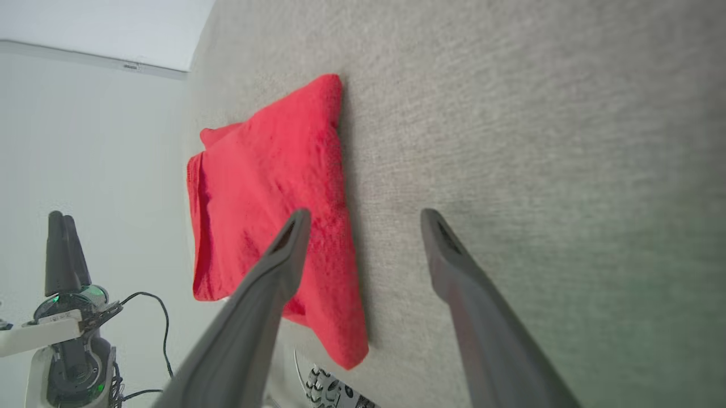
Question: Taking depth into account, what's the distance between the spot at pixel <374, 321> and the garment seen at <266, 193>, in inches?
Answer: 3.9 inches

Question: Taking depth into account, what's the distance between the spot at pixel <359, 322> and the spot at pixel <303, 135>, in inches?
Answer: 4.2 inches

Question: Taking depth into account, what's the distance between the spot at pixel <513, 150> and the spot at pixel <405, 365>, in inches?
Answer: 4.7 inches

Question: Taking depth into account, what's the distance between the spot at pixel <438, 338> and the spot at pixel <519, 190>, in inches?
Answer: 3.0 inches

Question: Give me the depth of the garment seen at <266, 193>. I need it in inches.
Answer: 6.8 inches

